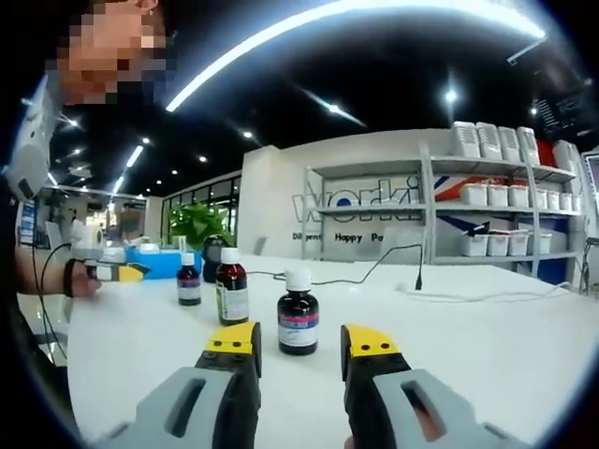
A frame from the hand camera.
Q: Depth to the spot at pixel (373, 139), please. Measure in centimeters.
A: Close to 269.4 centimeters.
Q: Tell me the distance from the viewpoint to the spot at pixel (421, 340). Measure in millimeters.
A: Somewhere near 205 millimeters.
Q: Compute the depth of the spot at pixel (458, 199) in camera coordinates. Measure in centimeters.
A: It's 196.9 centimeters away.
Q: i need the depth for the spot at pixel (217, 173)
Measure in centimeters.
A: Approximately 476.0 centimeters.
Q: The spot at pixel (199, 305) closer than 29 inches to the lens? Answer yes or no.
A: yes
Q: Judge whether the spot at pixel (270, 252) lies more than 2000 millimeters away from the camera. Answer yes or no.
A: yes
